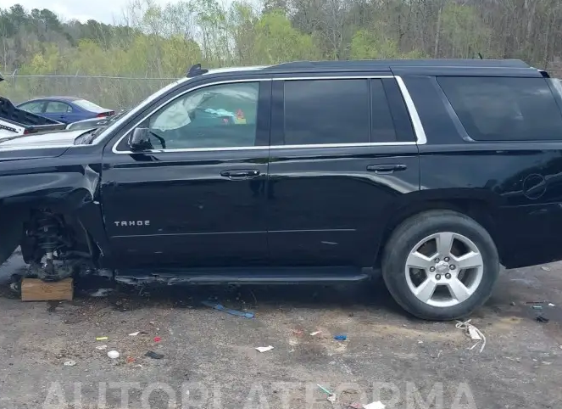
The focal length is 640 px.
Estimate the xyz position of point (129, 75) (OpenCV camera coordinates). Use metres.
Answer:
(-6.44, -5.49, 26.84)

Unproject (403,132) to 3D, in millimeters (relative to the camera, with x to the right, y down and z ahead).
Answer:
(938, -548, 4906)

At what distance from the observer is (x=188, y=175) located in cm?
480

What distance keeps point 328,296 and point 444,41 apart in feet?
89.3

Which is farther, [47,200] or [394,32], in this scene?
[394,32]

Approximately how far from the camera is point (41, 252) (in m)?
5.25

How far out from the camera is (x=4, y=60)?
46749 mm

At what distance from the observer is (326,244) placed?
16.2 ft

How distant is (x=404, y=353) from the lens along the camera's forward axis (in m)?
4.47

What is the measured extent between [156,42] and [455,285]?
2410 cm

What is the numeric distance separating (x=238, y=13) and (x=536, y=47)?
1487 cm

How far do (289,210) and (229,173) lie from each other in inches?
21.0

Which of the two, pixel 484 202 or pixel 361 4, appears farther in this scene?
pixel 361 4

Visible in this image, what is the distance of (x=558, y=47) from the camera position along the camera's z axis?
30.6 m

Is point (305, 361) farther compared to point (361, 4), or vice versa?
point (361, 4)

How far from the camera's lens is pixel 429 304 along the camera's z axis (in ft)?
16.3

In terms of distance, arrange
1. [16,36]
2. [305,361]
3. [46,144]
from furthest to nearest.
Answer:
1. [16,36]
2. [46,144]
3. [305,361]

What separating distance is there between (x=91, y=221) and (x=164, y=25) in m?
23.7

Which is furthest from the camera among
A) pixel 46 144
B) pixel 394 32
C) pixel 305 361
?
pixel 394 32

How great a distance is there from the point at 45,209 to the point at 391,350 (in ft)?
9.46

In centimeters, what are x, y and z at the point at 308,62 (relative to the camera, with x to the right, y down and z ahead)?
(24, -122, 547)

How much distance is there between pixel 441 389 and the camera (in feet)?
13.1

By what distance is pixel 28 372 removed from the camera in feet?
13.4
